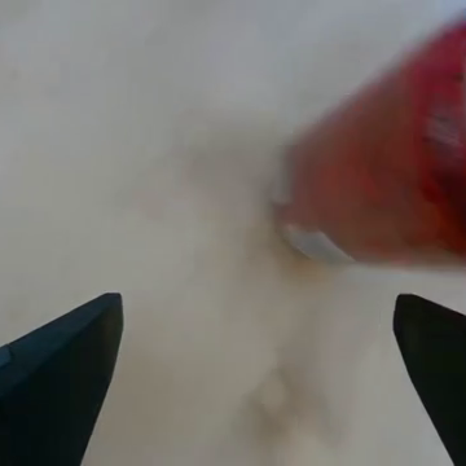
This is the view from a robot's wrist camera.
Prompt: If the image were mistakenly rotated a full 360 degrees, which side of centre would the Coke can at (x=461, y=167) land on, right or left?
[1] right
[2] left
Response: [1]

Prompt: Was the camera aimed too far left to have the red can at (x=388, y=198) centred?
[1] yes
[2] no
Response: [1]

